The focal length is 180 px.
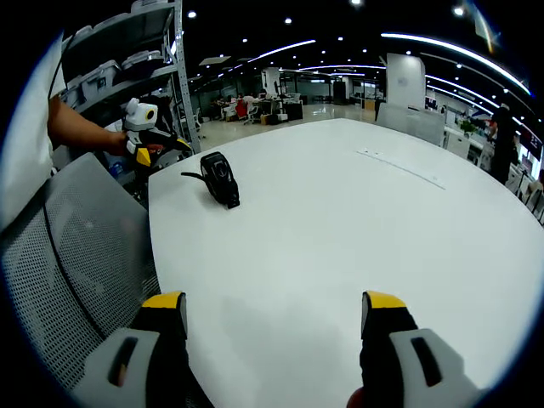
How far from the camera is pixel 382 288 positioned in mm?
164

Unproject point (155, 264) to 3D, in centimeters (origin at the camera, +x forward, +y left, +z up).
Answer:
(21.8, 18.0, -8.2)

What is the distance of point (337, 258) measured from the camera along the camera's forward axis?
208 mm

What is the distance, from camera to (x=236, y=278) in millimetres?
200

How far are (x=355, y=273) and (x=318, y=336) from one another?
0.284 feet

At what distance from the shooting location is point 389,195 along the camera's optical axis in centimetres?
30.0

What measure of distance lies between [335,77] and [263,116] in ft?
12.064

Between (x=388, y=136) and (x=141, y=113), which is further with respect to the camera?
(x=388, y=136)

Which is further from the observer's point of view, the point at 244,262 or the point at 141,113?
the point at 141,113

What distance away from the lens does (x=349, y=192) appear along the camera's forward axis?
0.319 meters

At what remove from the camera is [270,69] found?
4.909 m

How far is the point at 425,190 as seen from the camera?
0.991 ft

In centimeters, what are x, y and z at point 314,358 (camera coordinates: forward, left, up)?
(11.9, -3.5, -13.3)

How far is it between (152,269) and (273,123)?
15.055 ft

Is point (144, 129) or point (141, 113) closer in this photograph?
point (141, 113)

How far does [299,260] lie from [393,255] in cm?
12.9

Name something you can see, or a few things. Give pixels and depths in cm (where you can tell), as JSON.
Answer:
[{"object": "grey mesh chair", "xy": [69, 256]}, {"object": "tape measure", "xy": [219, 178], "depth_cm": 29.8}]

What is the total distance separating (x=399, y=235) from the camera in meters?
0.220
